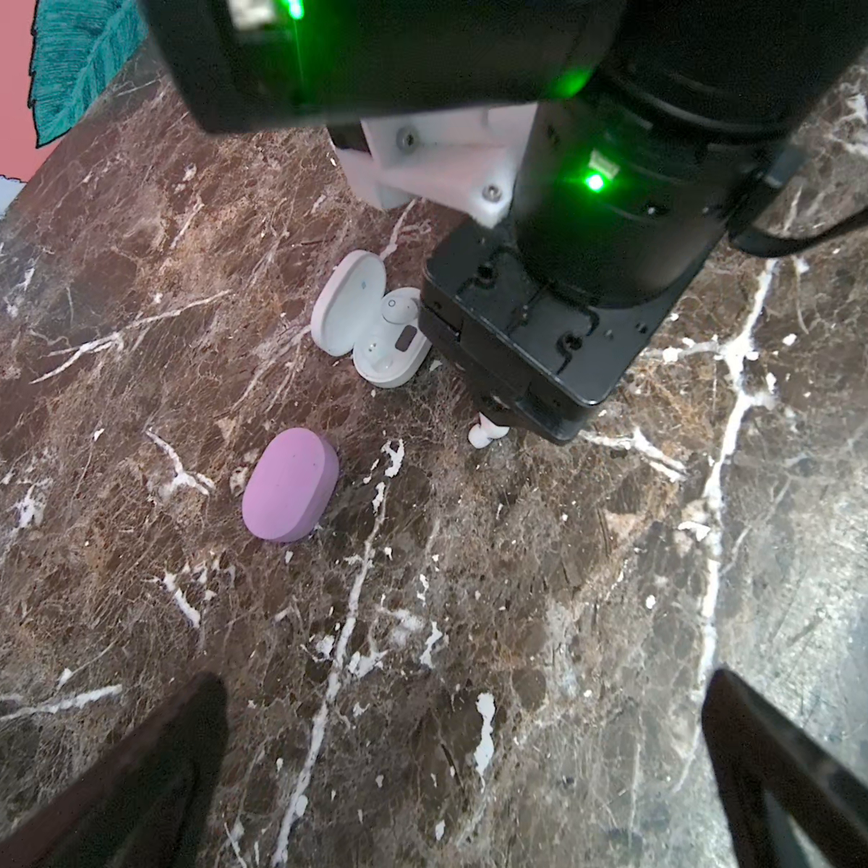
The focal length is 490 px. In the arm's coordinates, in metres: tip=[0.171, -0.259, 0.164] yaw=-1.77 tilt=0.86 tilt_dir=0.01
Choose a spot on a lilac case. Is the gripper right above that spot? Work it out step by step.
Lilac case: pixel (292, 483)
Going straight down, the gripper lands at: (528, 654)
Gap right in the image ≈ -0.119 m
Gap up in the image ≈ 0.079 m
Image right, in the arm's axes = (cos(yaw), sin(yaw)) = (cos(-1.77), sin(-1.77)) = (-0.198, -0.980)
Image up, in the arm's axes = (-sin(yaw), cos(yaw)) = (0.980, -0.198)
Move = gap right · image right + gap up · image up = -0.119 · (-0.198, -0.980) + 0.079 · (0.980, -0.198) = (0.101, 0.101) m
Target = tip + move = (0.171, -0.259) + (0.101, 0.101) = (0.272, -0.158) m
Distance to move = √(0.101² + 0.101²) = 0.143 m
Lined up (within 0.02 m)? 0.143 ≥ 0.02, so no
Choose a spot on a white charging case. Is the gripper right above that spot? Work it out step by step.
White charging case: pixel (364, 320)
Going straight down, the gripper lands at: (528, 654)
Gap right in the image ≈ -0.086 m
Gap up in the image ≈ 0.171 m
Image right, in the arm's axes = (cos(yaw), sin(yaw)) = (cos(-1.77), sin(-1.77)) = (-0.198, -0.980)
Image up, in the arm's axes = (-sin(yaw), cos(yaw)) = (0.980, -0.198)
Move = gap right · image right + gap up · image up = -0.086 · (-0.198, -0.980) + 0.171 · (0.980, -0.198) = (0.185, 0.050) m
Target = tip + move = (0.171, -0.259) + (0.185, 0.050) = (0.356, -0.209) m
Distance to move = √(0.185² + 0.050²) = 0.192 m
Lined up (within 0.02 m)? 0.192 ≥ 0.02, so no
